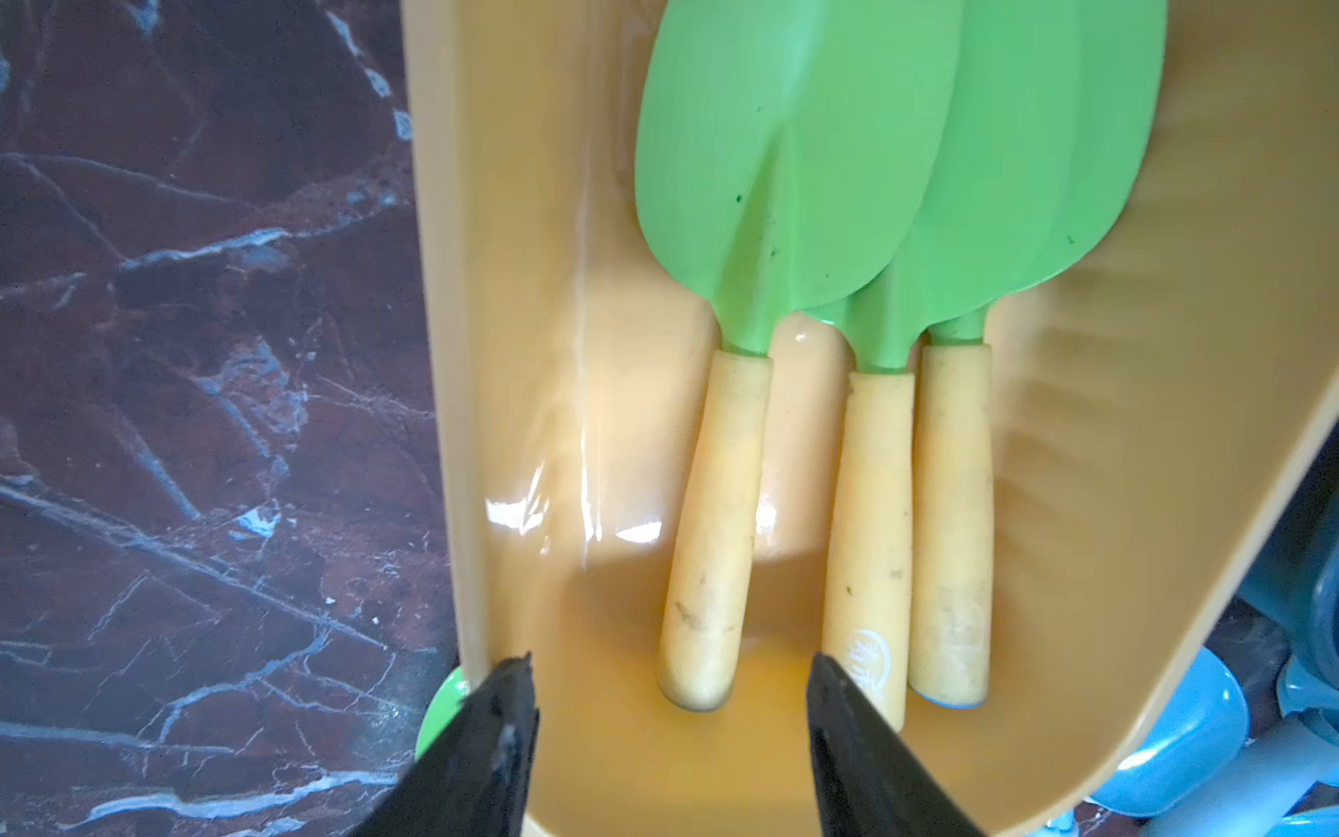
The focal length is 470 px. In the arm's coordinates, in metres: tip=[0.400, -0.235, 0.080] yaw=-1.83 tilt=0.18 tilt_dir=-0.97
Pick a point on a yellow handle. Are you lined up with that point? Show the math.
Yellow handle: at (718, 521)
Going straight down, the gripper lands at: (645, 512)
Error right in the image ≈ 0.020 m
Error up in the image ≈ 0.007 m
Image right, in the arm's axes = (cos(yaw), sin(yaw)) = (cos(-1.83), sin(-1.83)) = (-0.256, -0.967)
Image up, in the arm's axes = (-sin(yaw), cos(yaw)) = (0.967, -0.256)
Move = error right × image right + error up × image up = 0.020 × (-0.256, -0.967) + 0.007 × (0.967, -0.256) = (0.002, -0.021) m
New position = tip + move = (0.400, -0.235) + (0.002, -0.021) = (0.402, -0.256) m
Length of the move = √(0.002² + (-0.021)²) = 0.021 m
Lined up (within 0.02 m)? 0.021 ≥ 0.02, so no
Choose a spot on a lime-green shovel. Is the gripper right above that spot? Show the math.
Lime-green shovel: at (788, 137)
Going straight down, the gripper lands at: (645, 512)
Error right in the image ≈ 0.034 m
Error up in the image ≈ 0.100 m
Image right, in the arm's axes = (cos(yaw), sin(yaw)) = (cos(-1.83), sin(-1.83)) = (-0.256, -0.967)
Image up, in the arm's axes = (-sin(yaw), cos(yaw)) = (0.967, -0.256)
Move = error right × image right + error up × image up = 0.034 × (-0.256, -0.967) + 0.100 × (0.967, -0.256) = (0.088, -0.058) m
New position = tip + move = (0.400, -0.235) + (0.088, -0.058) = (0.488, -0.293) m
Length of the move = √(0.088² + (-0.058)²) = 0.105 m
Lined up (within 0.02 m)? 0.105 ≥ 0.02, so no
